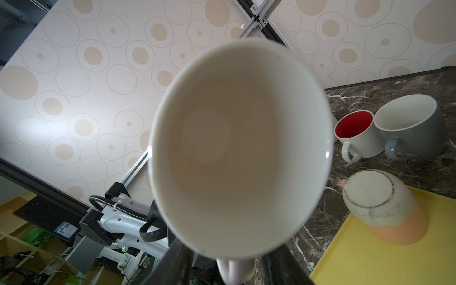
Query: Someone sees this photo reflected in a mirror. Which half, left or right, should they look at to find the mug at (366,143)?
Result: left
Query: Would the horizontal pixel coordinate of the centre be smaller than that of the mug?
Result: yes
